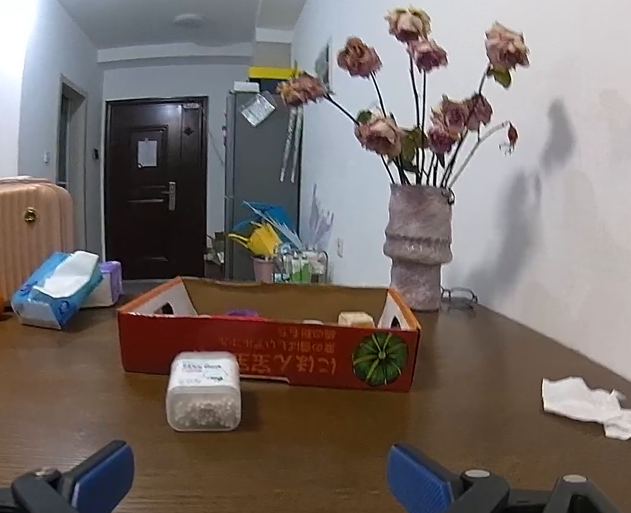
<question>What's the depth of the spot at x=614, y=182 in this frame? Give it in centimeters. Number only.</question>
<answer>58.4</answer>
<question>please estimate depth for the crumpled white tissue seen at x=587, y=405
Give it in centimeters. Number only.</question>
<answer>42.1</answer>
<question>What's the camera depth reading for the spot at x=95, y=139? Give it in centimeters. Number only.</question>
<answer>432.4</answer>
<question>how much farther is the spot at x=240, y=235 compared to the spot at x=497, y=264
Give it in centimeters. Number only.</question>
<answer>229.0</answer>
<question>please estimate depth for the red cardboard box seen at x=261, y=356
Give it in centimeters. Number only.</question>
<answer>45.7</answer>
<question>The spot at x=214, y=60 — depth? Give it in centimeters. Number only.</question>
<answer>468.2</answer>
